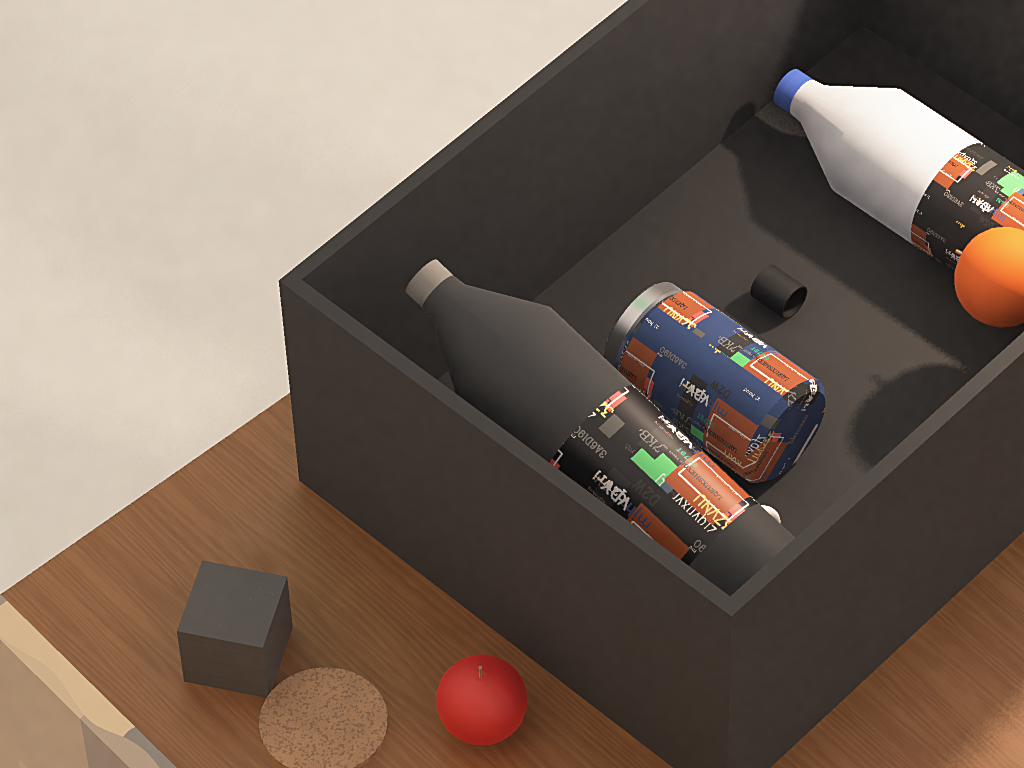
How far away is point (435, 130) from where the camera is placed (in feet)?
14.611

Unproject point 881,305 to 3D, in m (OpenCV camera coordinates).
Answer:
(0.265, -0.056, 3.177)

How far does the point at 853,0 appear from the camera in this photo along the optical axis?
3.311 metres

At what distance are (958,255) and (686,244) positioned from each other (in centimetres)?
20.5

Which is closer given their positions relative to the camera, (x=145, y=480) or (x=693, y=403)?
(x=693, y=403)

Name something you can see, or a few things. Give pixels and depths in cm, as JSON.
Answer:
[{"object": "cap", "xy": [778, 291], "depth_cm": 315.4}]

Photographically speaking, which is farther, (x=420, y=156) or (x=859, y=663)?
(x=420, y=156)

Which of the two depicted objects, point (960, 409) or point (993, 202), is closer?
point (960, 409)

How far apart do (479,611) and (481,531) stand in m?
0.098

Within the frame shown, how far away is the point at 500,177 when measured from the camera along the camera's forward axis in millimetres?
3051

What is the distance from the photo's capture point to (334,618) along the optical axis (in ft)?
9.918

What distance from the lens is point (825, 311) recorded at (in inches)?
125.00

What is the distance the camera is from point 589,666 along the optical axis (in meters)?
2.940

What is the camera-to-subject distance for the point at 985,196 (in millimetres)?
3125

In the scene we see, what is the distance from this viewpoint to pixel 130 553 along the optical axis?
306.1 cm

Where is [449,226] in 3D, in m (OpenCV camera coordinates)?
(-0.043, -0.108, 3.035)

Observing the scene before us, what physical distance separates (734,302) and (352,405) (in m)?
0.355

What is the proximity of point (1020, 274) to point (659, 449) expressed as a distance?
0.322 metres
